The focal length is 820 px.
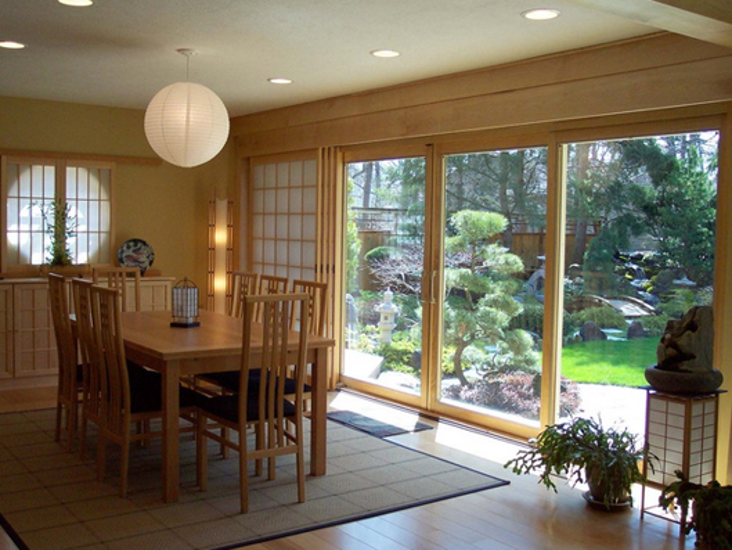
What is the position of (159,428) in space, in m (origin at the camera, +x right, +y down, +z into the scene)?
(-1.34, 1.00, 5.37)

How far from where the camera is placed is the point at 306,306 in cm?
403

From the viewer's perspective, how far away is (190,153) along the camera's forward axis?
185 inches

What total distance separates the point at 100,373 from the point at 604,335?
2.79 metres

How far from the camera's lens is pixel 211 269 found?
307 inches

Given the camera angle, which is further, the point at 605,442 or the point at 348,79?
the point at 348,79

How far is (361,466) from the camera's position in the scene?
15.1ft

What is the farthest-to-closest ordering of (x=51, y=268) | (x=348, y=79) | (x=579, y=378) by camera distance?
(x=51, y=268)
(x=348, y=79)
(x=579, y=378)

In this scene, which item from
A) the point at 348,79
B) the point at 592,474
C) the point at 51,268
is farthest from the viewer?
the point at 51,268

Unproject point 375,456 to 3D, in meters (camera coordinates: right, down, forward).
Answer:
(0.06, 1.06, 4.79)

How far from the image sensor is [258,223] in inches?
309

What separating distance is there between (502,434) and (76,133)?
178 inches

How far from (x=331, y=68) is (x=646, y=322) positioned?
2.55 metres

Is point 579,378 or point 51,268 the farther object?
point 51,268

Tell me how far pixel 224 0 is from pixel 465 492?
267 cm

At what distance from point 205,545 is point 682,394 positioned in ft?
7.23

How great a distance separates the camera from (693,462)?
12.2ft

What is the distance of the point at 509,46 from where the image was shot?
15.1 ft

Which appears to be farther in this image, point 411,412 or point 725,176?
point 411,412

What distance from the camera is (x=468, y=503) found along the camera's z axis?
13.2ft

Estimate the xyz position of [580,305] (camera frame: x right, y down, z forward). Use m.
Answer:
(1.26, 0.18, 4.81)

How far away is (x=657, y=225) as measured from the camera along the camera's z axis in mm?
4391

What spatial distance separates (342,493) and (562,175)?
2.26 metres
